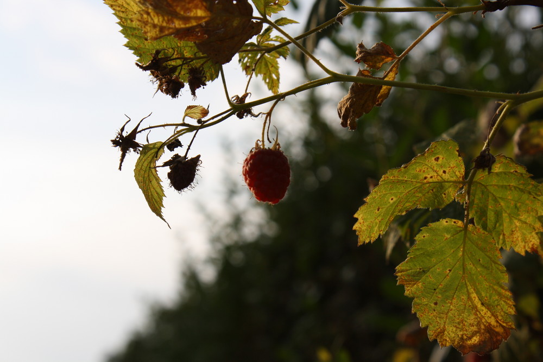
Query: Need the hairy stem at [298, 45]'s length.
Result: Approx. 28mm
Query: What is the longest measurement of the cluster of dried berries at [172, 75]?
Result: Approx. 23mm
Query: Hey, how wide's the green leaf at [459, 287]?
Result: Approx. 32mm
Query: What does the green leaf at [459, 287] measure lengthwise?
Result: Approx. 46mm
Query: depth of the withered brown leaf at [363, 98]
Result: Approx. 249mm
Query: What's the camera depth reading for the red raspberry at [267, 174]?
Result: Approx. 277mm
